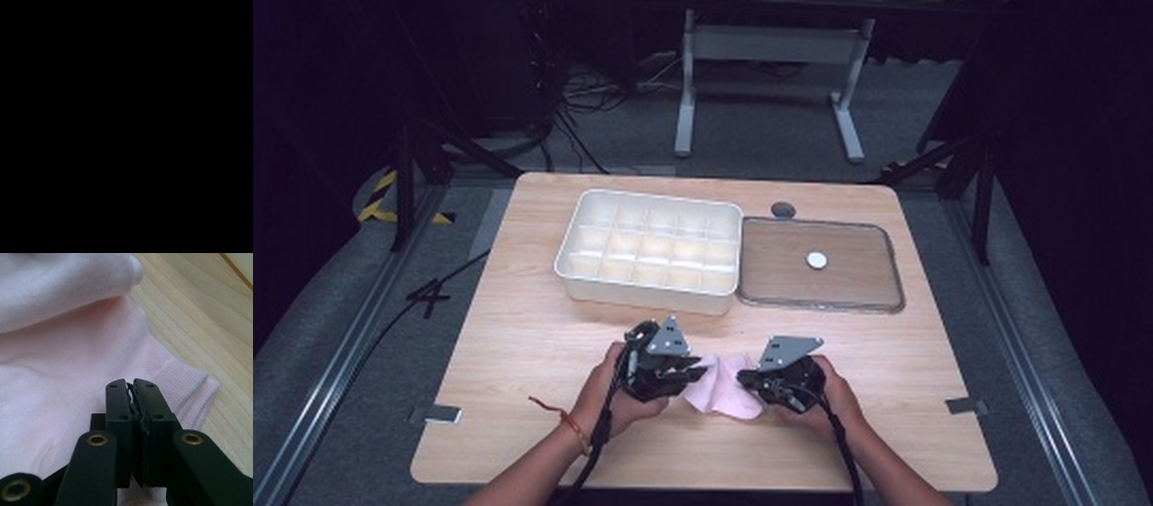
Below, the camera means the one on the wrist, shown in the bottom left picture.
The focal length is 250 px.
Q: Find the depth of the sock at [67, 383]. Round it. Say it as you would aloud.
A: Twelve centimetres
Q: Guess how far pixel [72, 262] is from the lens. Round it. Say it as you would aloud.
A: Ten centimetres
Q: How far is the sock at [67, 383] from pixel [166, 419]? Round it. Say it as you would aloud.
A: Seven centimetres
Q: Pixel [220, 393] vs pixel [3, 437]: is the first one farther from the camera? Write 1 for yes and 0 for no.
A: 1
Q: Looking at this photo, what's the depth of pixel [28, 422]? Round it. Say it as you would aloud.
A: Eleven centimetres
